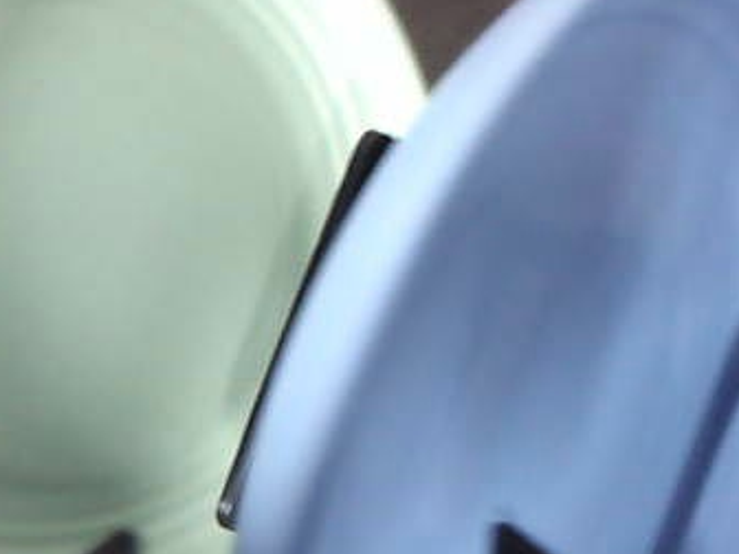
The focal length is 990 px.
Measure how far the surface at (x=623, y=84) and the surface at (x=473, y=339) are from each other.
1: 7.1 centimeters
2: 4.5 centimeters
3: 11.1 centimeters
4: 2.9 centimeters
2
Determine whether the surface at (x=693, y=394) is positioned farther from the camera than the surface at (x=113, y=324).
1: Yes
2: No
2
Please report the distance between the lens and the surface at (x=473, y=339).
1: 10.0 centimeters
2: 14.7 centimeters
2
